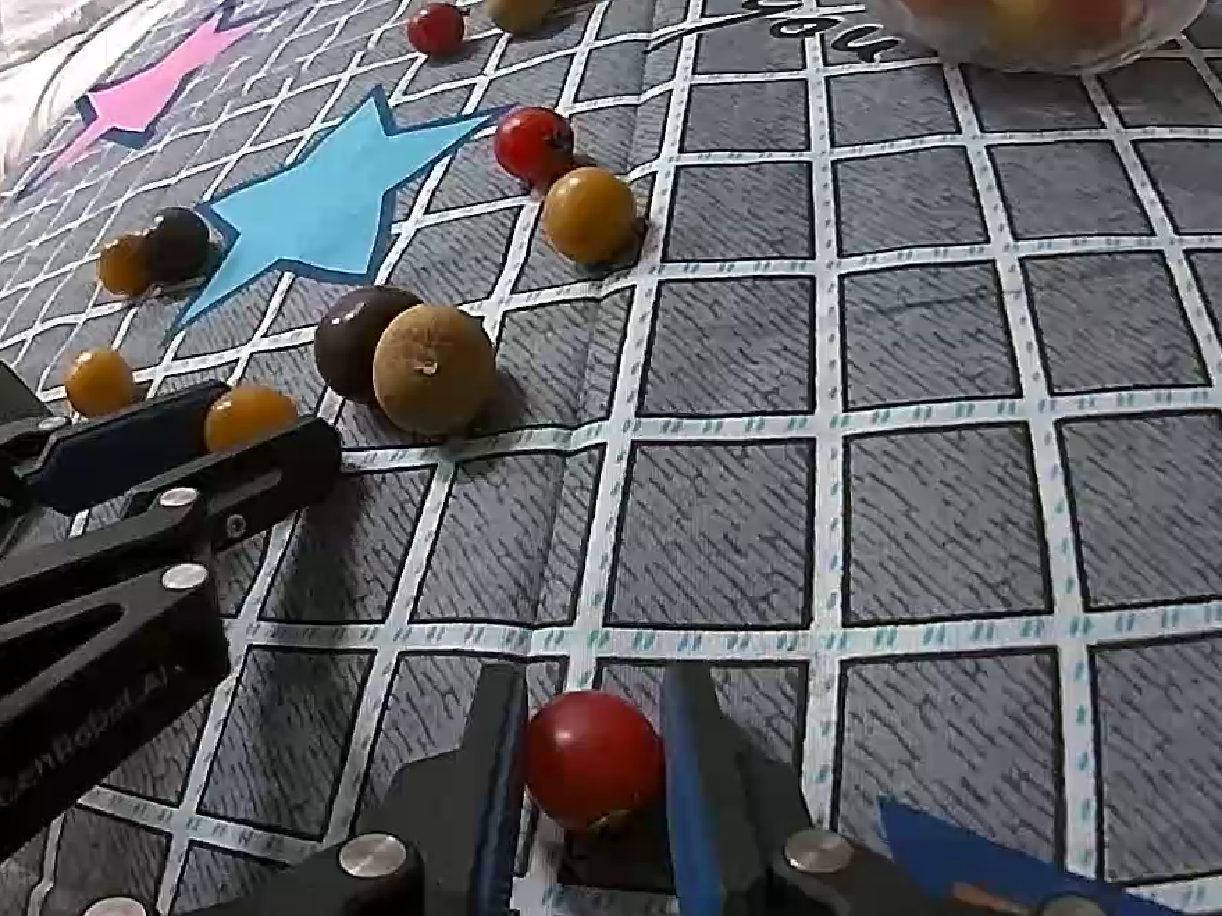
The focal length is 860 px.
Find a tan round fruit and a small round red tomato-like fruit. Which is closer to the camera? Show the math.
Tan round fruit: at (435, 353), depth ≈ 16.6 cm
Small round red tomato-like fruit: at (590, 748), depth ≈ 11.0 cm
Compare the depths: 11.0 < 16.6
Closer: small round red tomato-like fruit
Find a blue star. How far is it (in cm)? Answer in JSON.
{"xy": [319, 216], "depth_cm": 26.0}
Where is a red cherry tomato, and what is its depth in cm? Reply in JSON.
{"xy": [527, 141], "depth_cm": 21.5}
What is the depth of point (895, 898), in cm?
6.6
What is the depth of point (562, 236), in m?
0.19
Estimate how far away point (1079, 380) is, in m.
0.14
